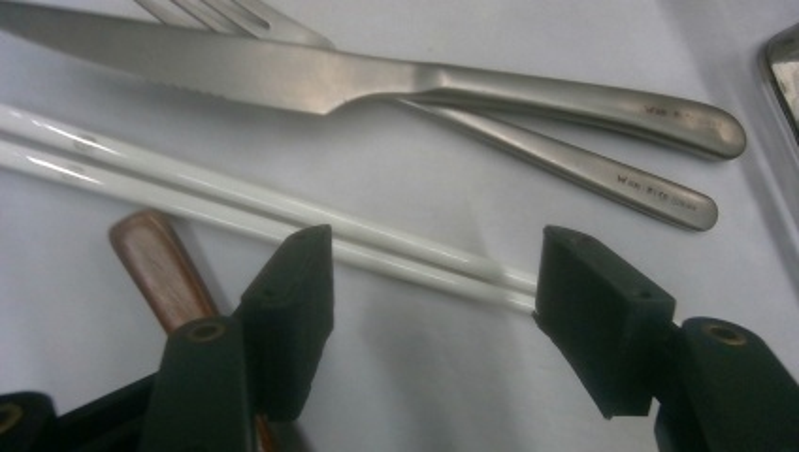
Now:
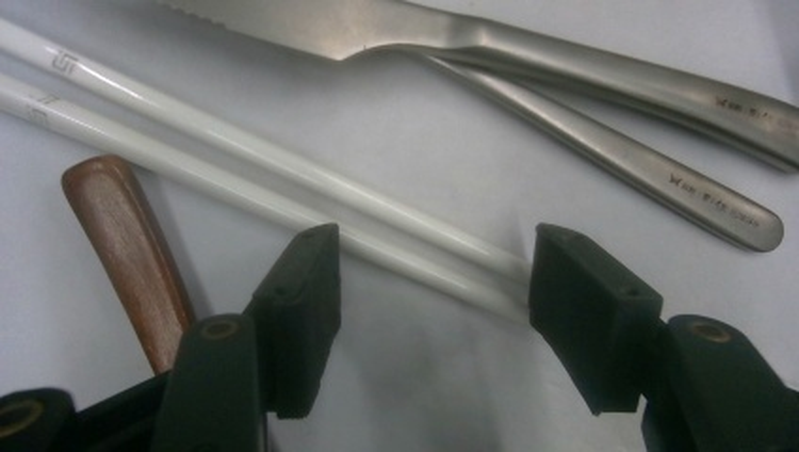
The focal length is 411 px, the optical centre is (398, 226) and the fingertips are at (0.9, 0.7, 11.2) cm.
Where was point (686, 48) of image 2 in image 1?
[614, 67]
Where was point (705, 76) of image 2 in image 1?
[633, 88]
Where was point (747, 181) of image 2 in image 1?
[681, 172]
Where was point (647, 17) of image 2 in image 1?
[579, 45]
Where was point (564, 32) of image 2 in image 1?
[512, 65]
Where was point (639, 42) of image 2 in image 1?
[575, 66]
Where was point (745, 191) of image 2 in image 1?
[681, 180]
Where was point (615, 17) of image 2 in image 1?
[552, 48]
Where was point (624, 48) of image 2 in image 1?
[562, 73]
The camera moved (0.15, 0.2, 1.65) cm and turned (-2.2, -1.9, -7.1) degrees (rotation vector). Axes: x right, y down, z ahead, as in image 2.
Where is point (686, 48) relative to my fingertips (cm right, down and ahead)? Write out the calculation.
Same point in image 1: (614, 67)
Lens distortion: small
Without the rotation = (614, 67) rotated by (2.2, 1.9, 7.1) degrees = (655, 75)
Shift in x = 655 - 686 = -31 px
Pixels from centre = 655 - 398 = 257 px
Depth = (focal length × move right - pixels from centre × move ahead) / shift = (411 × 0.15 - 257 × 1.65) / (-31) = (61.65 - 424.05) / (-31) = -362.4 / (-31) = 11.7 cm
Right of the camera = (x - centre x) × depth / focal length = (686 - 398) × 11.7 / 411 = 8.2 cm
Down from the camera = (y - centre y) × depth / focal length = (48 - 226) × 11.7 / 411 = -5.1 cm
From the fingertips = (right, down, depth) - fingertips = (8.2, -5.1, 11.7) - (0.9, 0.7, 11.2) = (7.3, -5.8, 0.5) cm
Is that point where the fingertips would close? no
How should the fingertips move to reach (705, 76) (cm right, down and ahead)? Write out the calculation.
Same point in image 1: (633, 88)
Lens distortion: small
Without the rotation = (633, 88) rotated by (2.2, 1.9, 7.1) degrees = (671, 99)
Shift in x = 671 - 705 = -34 px
Pixels from centre = 671 - 398 = 273 px
Depth = (focal length × move right - pixels from centre × move ahead) / shift = (411 × 0.15 - 273 × 1.65) / (-34) = (61.65 - 450.45) / (-34) = -388.8 / (-34) = 11.4 cm
Right of the camera = (x - centre x) × depth / focal length = (705 - 398) × 11.4 / 411 = 8.5 cm
Down from the camera = (y - centre y) × depth / focal length = (76 - 226) × 11.4 / 411 = -4.2 cm
From the fingertips = (right, down, depth) - fingertips = (8.5, -4.2, 11.4) - (0.9, 0.7, 11.2) = (7.6, -4.9, 0.2) cm
Is that point where the fingertips would close? no
